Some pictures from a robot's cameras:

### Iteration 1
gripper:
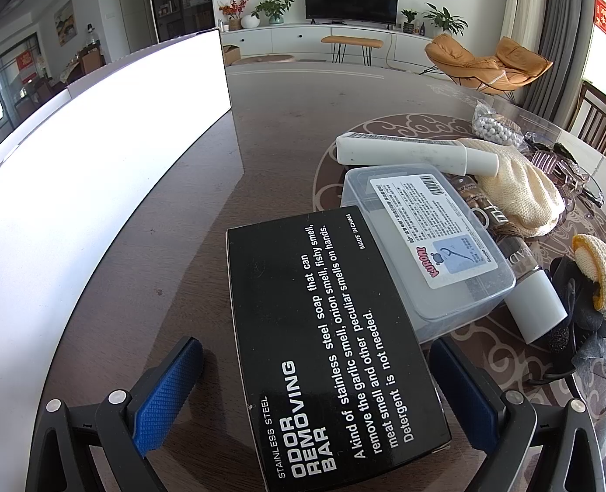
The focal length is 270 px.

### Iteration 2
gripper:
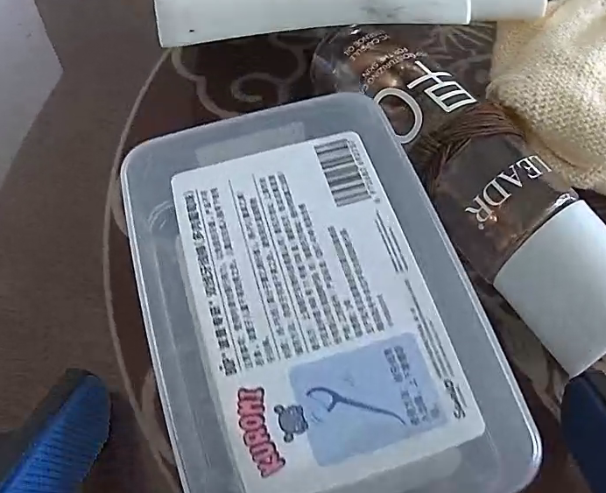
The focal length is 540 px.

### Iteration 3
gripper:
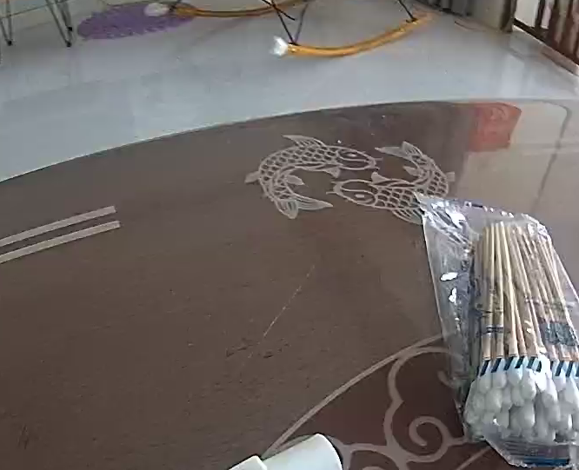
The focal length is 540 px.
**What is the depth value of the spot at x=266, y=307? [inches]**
Approximately 8.9 in

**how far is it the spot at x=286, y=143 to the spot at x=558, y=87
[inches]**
Approximately 73.6 in

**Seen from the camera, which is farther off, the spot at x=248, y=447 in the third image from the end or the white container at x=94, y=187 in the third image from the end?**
The white container at x=94, y=187 in the third image from the end

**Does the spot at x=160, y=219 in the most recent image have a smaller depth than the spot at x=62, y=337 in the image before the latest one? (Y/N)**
N

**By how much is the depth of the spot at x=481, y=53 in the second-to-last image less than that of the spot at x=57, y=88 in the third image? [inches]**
56.4 in

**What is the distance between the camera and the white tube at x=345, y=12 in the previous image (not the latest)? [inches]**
Approximately 5.4 in

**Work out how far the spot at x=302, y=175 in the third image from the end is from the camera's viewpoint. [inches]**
Approximately 7.1 in

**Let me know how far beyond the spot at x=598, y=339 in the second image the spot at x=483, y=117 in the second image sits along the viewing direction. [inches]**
Approximately 0.9 in

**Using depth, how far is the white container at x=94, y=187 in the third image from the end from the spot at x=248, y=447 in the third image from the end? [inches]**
Approximately 6.6 in

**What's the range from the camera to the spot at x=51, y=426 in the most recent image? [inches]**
Approximately 7.0 in

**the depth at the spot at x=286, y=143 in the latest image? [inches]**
Approximately 12.9 in

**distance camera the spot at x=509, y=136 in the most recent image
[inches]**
Approximately 14.3 in

